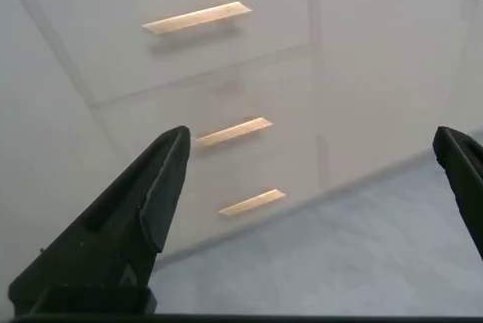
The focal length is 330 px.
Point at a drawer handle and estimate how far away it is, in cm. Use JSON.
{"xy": [210, 14], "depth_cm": 53.2}
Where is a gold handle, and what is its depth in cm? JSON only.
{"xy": [258, 123], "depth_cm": 71.9}
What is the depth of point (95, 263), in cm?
7.0
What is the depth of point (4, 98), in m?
0.491
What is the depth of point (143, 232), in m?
0.088
